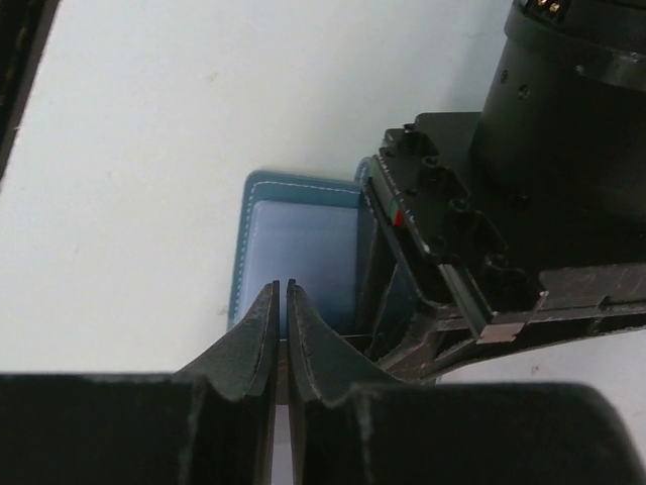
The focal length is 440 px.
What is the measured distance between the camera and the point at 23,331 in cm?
15.0

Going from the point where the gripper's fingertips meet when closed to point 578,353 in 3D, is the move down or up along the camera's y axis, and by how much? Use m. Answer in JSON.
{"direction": "down", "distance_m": 0.040}

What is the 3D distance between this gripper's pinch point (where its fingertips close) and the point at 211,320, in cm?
3.9

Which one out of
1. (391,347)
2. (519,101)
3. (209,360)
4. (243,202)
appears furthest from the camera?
(243,202)

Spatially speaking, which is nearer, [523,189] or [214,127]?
[523,189]

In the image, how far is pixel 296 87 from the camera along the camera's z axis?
151 mm

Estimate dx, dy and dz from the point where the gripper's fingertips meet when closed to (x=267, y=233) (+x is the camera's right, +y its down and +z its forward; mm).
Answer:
(-6, -20, 9)

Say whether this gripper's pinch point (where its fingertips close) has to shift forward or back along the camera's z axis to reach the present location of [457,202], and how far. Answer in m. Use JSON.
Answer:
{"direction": "back", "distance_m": 0.036}

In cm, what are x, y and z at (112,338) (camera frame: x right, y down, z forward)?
(-8.1, 3.7, 16.1)

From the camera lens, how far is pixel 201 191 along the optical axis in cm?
15.3

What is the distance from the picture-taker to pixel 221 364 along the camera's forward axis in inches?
3.11

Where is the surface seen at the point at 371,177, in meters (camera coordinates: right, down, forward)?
(0.016, -0.021, 0.144)

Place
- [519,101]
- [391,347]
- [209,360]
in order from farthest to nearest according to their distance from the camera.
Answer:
1. [391,347]
2. [519,101]
3. [209,360]

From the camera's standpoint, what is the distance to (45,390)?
31 millimetres

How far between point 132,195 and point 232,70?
2.16 inches

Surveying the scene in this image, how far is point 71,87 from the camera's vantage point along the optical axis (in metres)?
0.131

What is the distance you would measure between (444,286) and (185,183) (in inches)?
3.68

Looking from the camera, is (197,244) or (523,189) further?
(197,244)

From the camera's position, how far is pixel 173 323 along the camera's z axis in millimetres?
166

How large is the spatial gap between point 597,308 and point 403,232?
5.0cm

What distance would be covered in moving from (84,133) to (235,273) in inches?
2.80

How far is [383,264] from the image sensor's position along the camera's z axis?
149 mm

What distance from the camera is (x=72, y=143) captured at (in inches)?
5.35

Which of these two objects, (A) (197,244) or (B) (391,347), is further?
(A) (197,244)

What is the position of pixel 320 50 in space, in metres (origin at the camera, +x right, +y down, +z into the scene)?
(-0.001, -0.066, 0.150)

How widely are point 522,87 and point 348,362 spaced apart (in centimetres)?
7.4

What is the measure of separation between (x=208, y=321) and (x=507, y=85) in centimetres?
12.9
